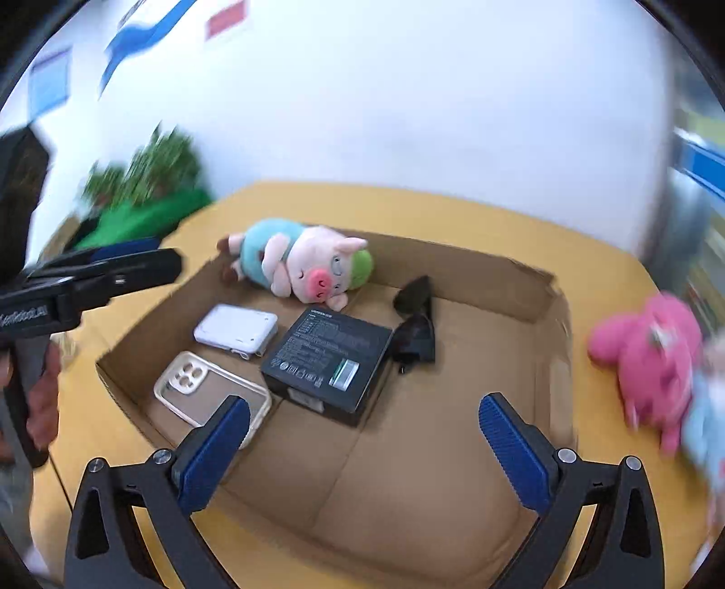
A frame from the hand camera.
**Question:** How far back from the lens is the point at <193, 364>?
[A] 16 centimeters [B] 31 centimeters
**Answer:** B

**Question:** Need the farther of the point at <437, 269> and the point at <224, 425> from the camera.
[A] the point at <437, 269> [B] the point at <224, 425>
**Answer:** A

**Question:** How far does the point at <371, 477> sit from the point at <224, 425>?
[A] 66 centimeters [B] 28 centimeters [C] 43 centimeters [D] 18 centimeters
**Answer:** D

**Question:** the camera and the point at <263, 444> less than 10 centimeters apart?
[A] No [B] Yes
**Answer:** A

